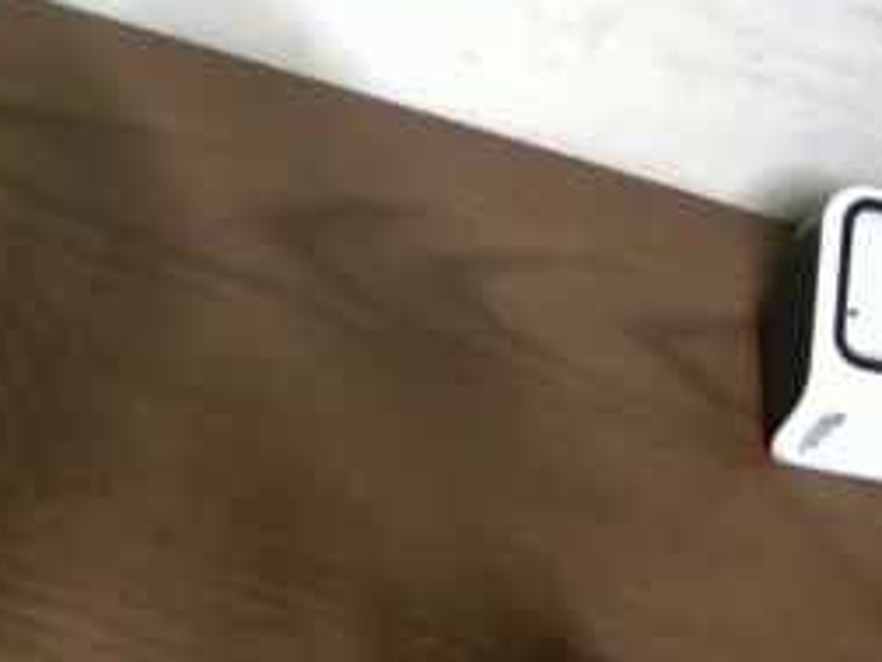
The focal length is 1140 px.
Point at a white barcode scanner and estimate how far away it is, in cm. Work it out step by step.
Position in the image: (876, 306)
Edges: (868, 477), (880, 190)
Apparent size = sqrt((880 - 868)**2 + (477 - 190)**2) = 287 px
Physical size ~ 14.0 cm
Depth = focal length * physical size / apparent size = 1140 * 14.0 / 287 = 55.6 cm
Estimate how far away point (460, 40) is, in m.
0.591
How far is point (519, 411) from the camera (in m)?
0.552
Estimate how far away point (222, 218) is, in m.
0.571
